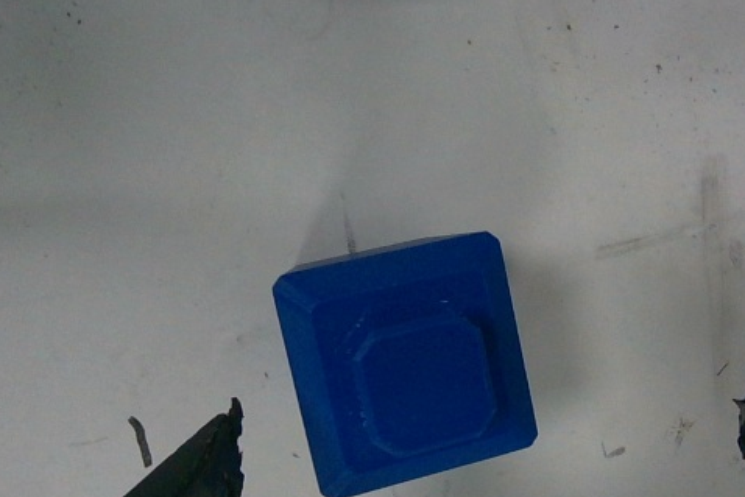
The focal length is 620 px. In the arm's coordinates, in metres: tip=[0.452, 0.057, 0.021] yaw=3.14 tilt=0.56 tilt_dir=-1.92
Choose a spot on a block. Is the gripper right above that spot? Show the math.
Block: pixel (398, 332)
Spot straight below the gripper: (456, 409)
Error right in the picture ≈ -0.010 m
Error up in the picture ≈ 0.013 m
Picture right, in the arm's axes = (cos(yaw), sin(yaw)) = (cos(3.14), sin(3.14)) = (-1.000, 0.002)
Picture up, in the arm's axes = (-sin(yaw), cos(yaw)) = (-0.002, -1.000)
Move = error right * picture right + error up * picture up = -0.010 * (-1.000, 0.002) + 0.013 * (-0.002, -1.000) = (0.010, -0.013) m
Goal = tip + move = (0.452, 0.057) + (0.010, -0.013) = (0.462, 0.044) m
Distance to move = sqrt(0.010^2 + (-0.013)^2) = 0.016 m
Lined up (within 0.02 m)? 0.016 < 0.02, so yes
